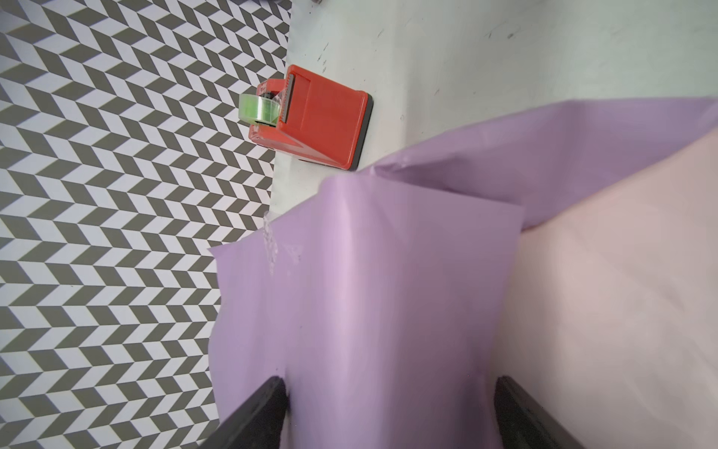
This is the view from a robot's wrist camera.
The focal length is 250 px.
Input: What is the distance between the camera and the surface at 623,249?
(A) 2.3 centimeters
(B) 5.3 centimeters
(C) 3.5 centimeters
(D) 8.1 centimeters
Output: (D) 8.1 centimeters
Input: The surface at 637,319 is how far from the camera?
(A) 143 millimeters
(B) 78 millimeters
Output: (B) 78 millimeters
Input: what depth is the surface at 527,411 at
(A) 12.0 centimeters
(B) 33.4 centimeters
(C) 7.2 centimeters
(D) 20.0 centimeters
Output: (C) 7.2 centimeters
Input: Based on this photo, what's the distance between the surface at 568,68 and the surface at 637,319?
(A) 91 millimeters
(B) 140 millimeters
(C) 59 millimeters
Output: (A) 91 millimeters
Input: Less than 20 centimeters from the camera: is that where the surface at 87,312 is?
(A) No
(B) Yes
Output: (A) No
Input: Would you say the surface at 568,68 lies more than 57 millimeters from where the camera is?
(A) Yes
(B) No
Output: (A) Yes
